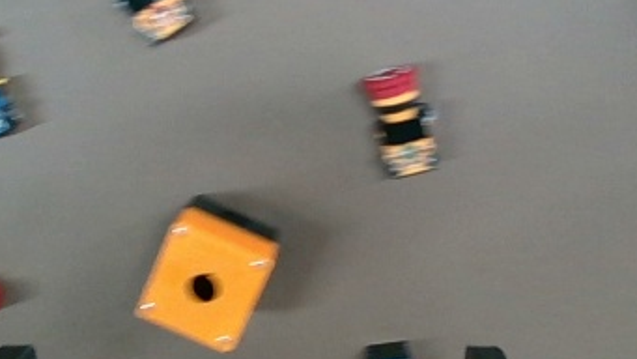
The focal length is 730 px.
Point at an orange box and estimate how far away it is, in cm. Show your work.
Location: (217, 257)
Endpoints: (161, 252), (261, 294)
Size in the image = √((261 - 161)² + (294 - 252)²) = 108 px
Real size ≈ 7.5 cm
Depth = focal length × real size / size in the image = 730 × 7.5 / 108 = 50.7 cm
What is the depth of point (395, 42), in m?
0.524
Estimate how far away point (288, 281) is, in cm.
56.8
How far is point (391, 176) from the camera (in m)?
0.545
